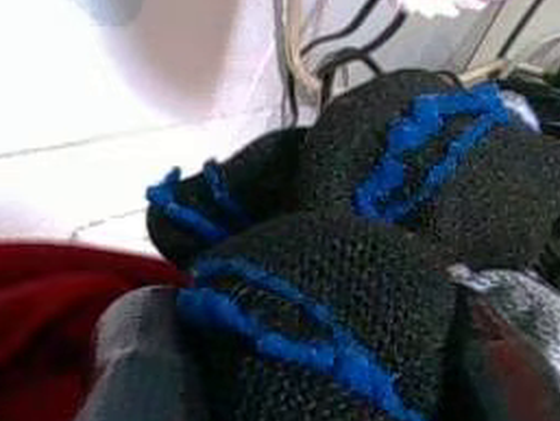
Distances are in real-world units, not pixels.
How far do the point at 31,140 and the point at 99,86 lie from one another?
40 millimetres

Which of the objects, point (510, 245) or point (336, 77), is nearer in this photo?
point (510, 245)

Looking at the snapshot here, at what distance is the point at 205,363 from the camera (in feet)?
0.231

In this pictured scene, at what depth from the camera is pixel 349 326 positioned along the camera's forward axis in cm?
7.2

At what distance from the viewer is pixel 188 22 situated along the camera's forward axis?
413 millimetres

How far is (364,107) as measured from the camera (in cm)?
10.3

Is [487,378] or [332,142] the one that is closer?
[487,378]

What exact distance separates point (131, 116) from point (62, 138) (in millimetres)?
46

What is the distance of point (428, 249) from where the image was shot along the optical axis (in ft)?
0.272

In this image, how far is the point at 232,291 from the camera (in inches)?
2.93

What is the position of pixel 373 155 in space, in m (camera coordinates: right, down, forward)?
(0.010, -0.006, 0.097)

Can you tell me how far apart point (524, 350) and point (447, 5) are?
253mm

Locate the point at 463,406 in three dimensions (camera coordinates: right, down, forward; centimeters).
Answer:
(1.4, 1.6, 7.0)

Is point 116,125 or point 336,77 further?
point 336,77

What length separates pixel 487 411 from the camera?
0.067m

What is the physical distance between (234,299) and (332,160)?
0.090 ft

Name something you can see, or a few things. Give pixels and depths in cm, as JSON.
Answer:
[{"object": "black-blue cloth", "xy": [349, 295], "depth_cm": 7.4}]

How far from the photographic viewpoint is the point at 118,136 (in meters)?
0.421
